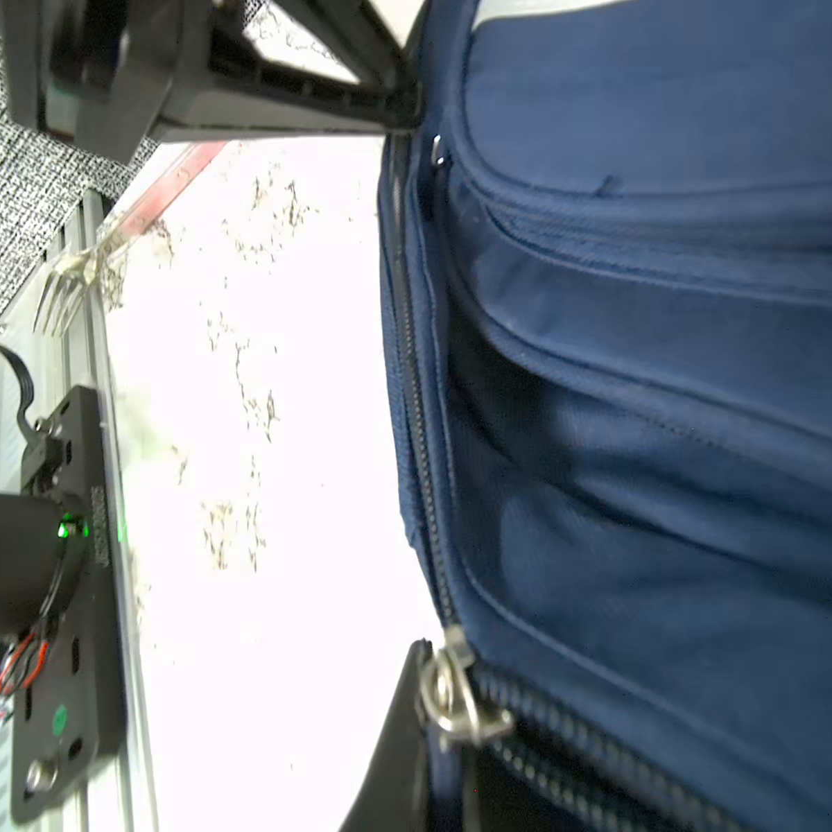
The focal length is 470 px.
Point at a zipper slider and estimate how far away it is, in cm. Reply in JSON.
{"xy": [469, 723], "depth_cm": 7.0}
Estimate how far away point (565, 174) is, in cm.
10.3
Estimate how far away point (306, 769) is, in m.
0.15
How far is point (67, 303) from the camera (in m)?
0.36
